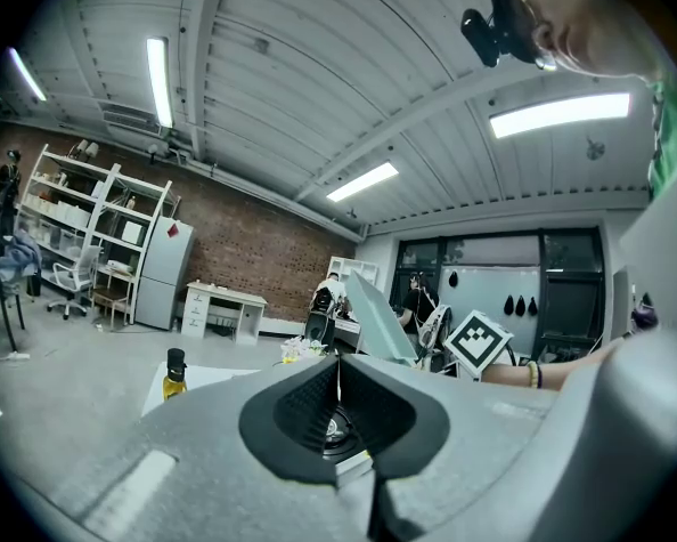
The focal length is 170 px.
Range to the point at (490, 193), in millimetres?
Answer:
1850 millimetres
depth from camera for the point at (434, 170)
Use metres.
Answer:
1.870 metres
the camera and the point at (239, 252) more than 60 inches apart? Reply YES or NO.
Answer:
YES
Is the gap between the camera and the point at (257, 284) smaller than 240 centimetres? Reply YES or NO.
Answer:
NO
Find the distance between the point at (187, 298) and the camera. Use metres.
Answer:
1.985 metres
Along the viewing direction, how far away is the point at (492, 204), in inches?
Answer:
78.2 inches
